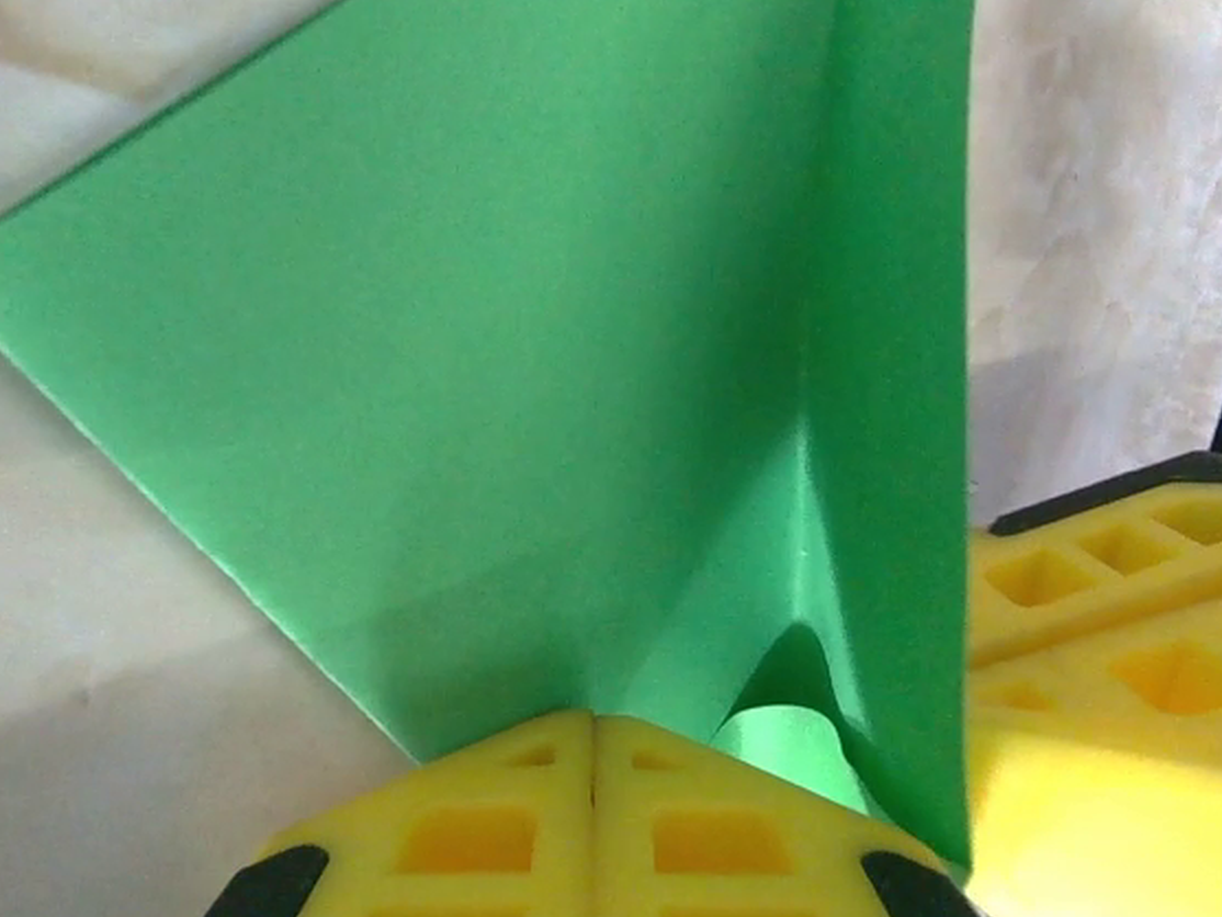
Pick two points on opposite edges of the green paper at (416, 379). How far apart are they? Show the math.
Real span: about 7.1 cm
Opposite edges: (30, 375), (960, 385)
Apparent span = sqrt((960 - 30)^2 + (385 - 375)^2) = 930 px
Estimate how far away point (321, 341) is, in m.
0.06
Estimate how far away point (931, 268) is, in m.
0.08
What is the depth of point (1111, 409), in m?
0.20
